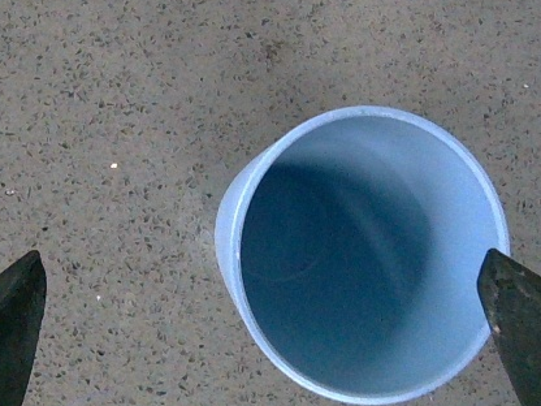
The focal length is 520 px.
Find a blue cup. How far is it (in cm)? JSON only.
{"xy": [354, 236], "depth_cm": 22.4}
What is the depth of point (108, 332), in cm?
22.4
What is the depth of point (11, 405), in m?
0.086
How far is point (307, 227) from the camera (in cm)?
24.0
